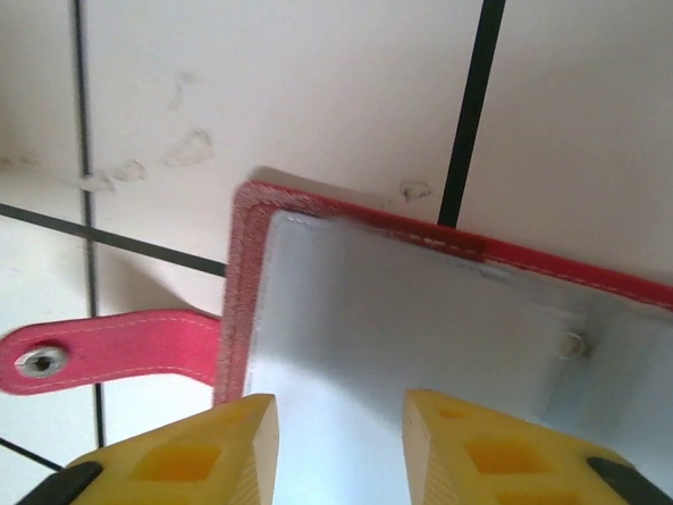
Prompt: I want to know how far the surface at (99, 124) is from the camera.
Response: It's roughly 0.119 m from the lens.

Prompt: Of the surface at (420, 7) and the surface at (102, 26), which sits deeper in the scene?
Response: The surface at (102, 26).

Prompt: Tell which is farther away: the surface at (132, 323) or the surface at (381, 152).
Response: Farther: the surface at (132, 323)

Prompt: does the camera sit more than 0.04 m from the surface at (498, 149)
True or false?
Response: true

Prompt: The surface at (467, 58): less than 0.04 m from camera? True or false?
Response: false

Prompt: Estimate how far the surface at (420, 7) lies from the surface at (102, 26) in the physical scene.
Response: Straight line: 0.079 m.

